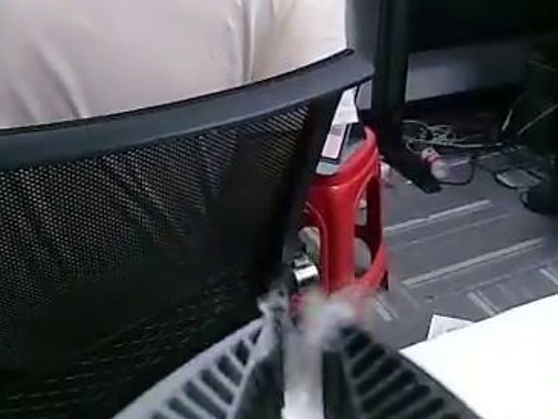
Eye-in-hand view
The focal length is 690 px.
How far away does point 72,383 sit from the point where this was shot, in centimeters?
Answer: The depth is 62 cm.
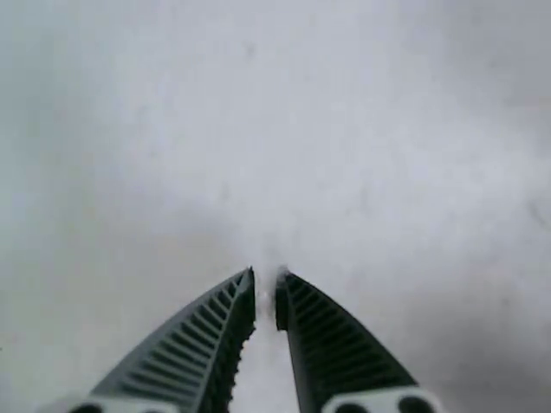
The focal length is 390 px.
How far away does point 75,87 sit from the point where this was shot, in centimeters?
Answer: The depth is 17 cm.
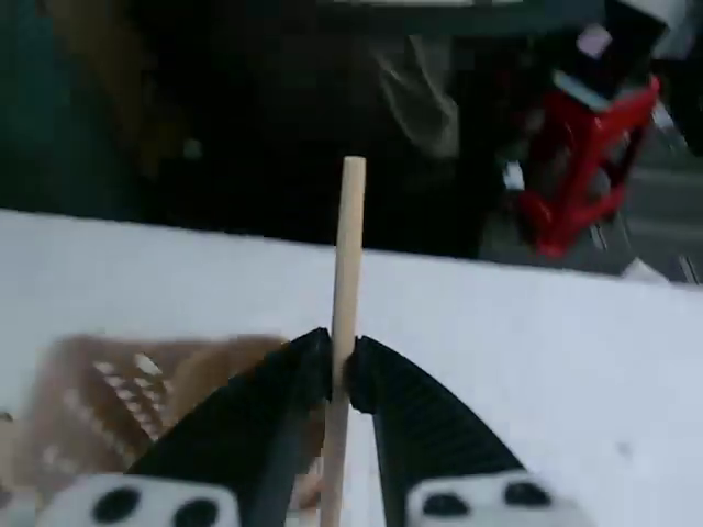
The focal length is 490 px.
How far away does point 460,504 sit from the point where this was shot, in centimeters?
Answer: The depth is 8 cm.
